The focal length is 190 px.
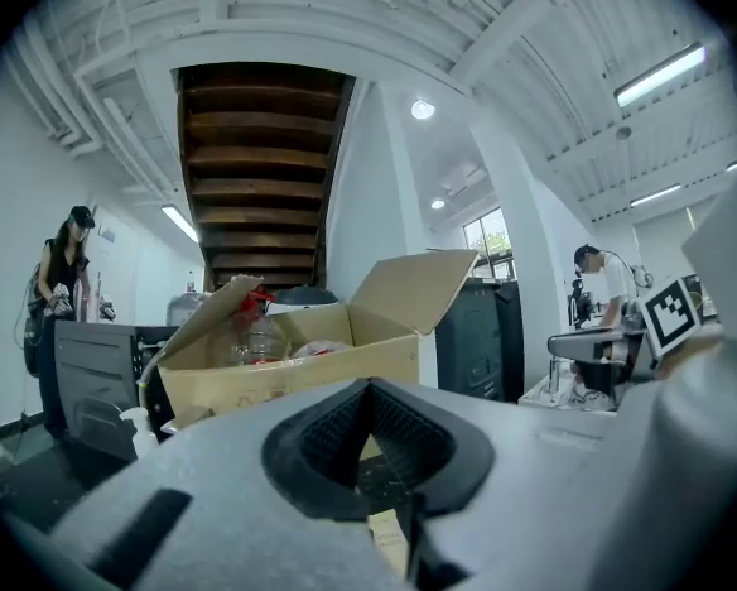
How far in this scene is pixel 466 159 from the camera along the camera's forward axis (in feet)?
11.565

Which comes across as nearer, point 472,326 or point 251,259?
point 472,326

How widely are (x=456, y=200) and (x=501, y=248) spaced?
2.095m

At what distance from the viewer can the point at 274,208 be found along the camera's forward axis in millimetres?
1575

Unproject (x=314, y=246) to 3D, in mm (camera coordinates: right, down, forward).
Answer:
(-567, -514, 1930)

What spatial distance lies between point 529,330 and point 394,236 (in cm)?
101.0

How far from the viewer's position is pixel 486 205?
203.83 inches

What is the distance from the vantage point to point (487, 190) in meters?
4.760

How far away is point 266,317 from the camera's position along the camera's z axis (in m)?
0.608

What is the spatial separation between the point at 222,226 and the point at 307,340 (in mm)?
1594

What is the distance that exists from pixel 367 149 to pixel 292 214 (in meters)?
0.962

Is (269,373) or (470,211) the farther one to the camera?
(470,211)

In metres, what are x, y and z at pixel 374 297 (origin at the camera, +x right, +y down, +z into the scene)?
(0.021, 0.007, 0.706)

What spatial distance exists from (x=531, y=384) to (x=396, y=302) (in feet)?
3.737

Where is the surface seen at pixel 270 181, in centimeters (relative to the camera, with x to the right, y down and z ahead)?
(-83.5, -97.5, 136.2)

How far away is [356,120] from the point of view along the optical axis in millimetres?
1210

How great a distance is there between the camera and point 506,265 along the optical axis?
17.375 feet

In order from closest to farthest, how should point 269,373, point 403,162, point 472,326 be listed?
point 269,373
point 403,162
point 472,326

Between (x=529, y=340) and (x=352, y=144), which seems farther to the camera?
(x=352, y=144)

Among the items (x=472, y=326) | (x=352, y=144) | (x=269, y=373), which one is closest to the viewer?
(x=269, y=373)

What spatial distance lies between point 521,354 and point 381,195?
1.402 m

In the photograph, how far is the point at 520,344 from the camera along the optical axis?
113.9 cm

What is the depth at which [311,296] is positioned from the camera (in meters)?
1.211
